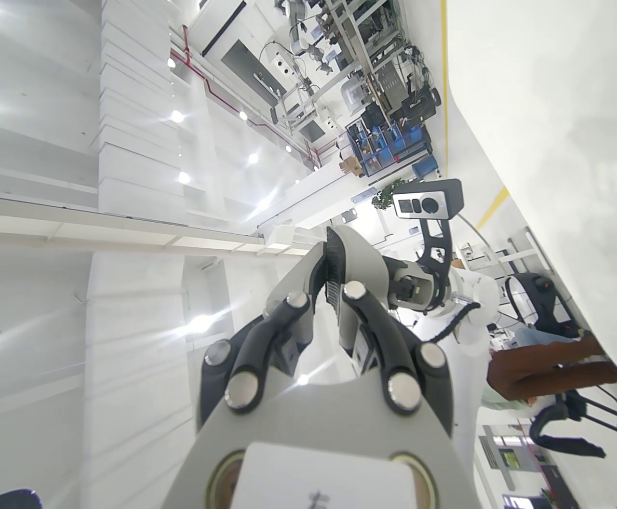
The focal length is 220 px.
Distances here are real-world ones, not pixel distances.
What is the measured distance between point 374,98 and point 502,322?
12.491ft

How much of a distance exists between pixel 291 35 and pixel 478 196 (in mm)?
3671

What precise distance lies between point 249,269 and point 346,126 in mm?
4313

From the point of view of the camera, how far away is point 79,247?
10.174 feet

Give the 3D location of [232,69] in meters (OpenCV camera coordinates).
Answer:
(-2.333, -4.167, 5.295)

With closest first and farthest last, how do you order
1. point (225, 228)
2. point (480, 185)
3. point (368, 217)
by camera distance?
1. point (480, 185)
2. point (225, 228)
3. point (368, 217)

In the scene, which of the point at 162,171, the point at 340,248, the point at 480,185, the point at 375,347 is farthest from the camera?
the point at 162,171

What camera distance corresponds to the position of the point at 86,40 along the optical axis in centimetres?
365.9

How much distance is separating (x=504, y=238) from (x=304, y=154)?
6.288 m

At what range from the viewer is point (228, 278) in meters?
4.867

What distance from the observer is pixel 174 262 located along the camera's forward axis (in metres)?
4.130

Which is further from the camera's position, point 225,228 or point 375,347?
point 225,228

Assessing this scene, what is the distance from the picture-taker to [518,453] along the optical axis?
3.933m

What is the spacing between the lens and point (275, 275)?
5840mm

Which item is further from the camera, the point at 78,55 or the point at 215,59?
the point at 215,59

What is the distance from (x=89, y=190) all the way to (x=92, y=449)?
365.4cm

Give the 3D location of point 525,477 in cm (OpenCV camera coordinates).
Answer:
(359.2, 434.3, 383.8)

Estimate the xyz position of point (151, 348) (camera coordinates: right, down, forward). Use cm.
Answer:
(-292.7, 184.1, 357.1)

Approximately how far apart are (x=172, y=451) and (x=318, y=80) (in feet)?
23.040

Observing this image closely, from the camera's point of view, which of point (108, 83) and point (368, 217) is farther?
point (368, 217)

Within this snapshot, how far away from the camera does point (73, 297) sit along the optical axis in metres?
3.202

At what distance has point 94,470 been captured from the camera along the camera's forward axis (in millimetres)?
2810

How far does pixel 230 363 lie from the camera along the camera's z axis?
0.069 m
